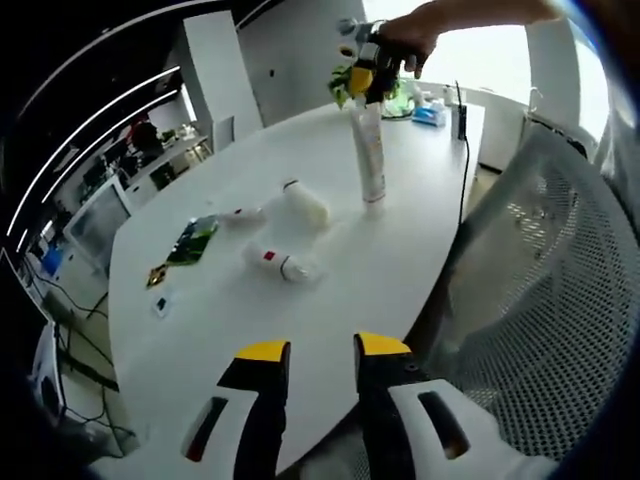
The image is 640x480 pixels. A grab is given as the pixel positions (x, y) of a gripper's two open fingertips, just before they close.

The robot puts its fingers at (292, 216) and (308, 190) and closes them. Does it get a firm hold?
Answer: Yes

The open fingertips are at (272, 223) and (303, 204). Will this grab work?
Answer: No

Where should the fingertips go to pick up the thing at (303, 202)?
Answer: [[291, 223], [327, 201]]

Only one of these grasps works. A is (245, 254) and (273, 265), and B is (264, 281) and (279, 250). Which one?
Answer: B

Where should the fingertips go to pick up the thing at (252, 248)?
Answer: [[256, 282], [295, 251]]

